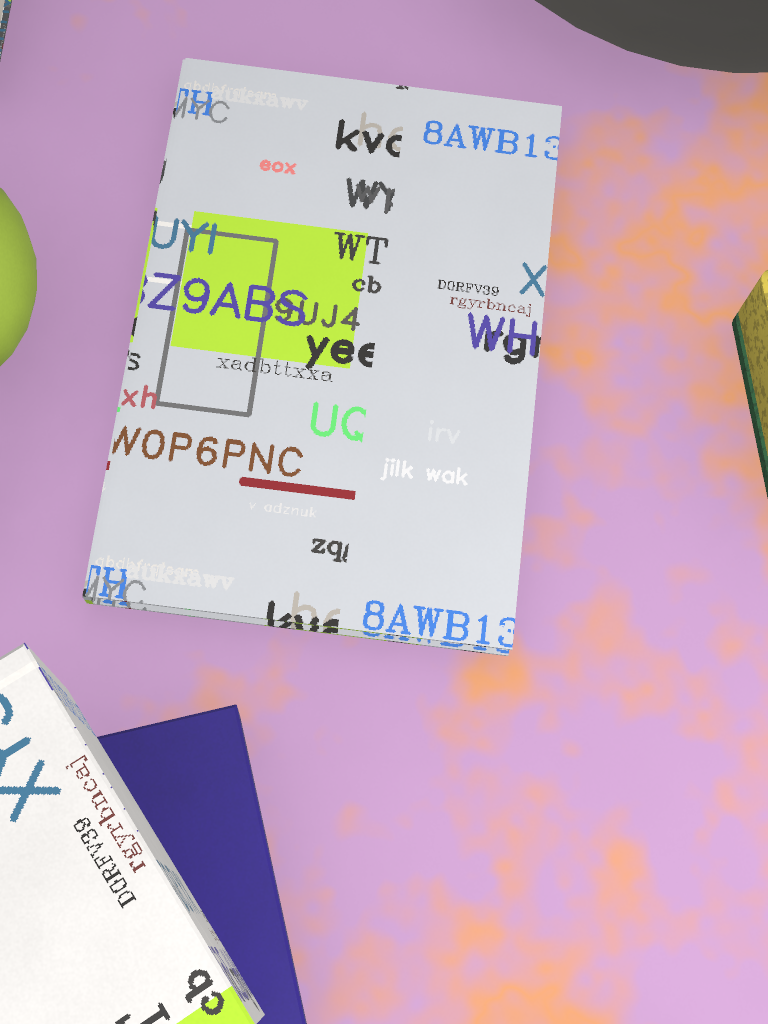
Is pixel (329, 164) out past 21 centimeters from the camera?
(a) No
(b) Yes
(b) Yes

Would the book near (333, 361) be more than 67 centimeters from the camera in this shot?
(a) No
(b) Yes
(a) No

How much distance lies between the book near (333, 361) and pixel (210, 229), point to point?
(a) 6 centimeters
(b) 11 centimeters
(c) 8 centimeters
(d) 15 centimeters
(a) 6 centimeters

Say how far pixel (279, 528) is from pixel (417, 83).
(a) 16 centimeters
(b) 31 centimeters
(a) 16 centimeters

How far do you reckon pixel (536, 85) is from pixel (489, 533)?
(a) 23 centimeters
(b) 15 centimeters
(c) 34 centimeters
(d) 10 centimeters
(b) 15 centimeters

